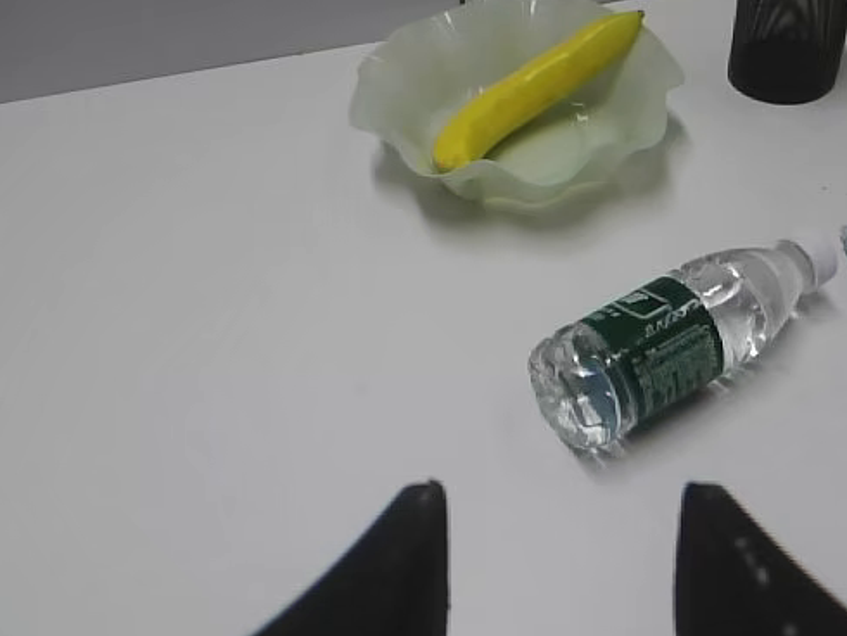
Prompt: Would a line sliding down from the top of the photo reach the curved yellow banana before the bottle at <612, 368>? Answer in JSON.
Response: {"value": "yes"}

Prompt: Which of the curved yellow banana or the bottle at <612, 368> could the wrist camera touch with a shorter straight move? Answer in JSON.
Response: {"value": "the bottle"}

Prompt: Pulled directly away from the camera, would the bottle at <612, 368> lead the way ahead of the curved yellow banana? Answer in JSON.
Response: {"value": "no"}

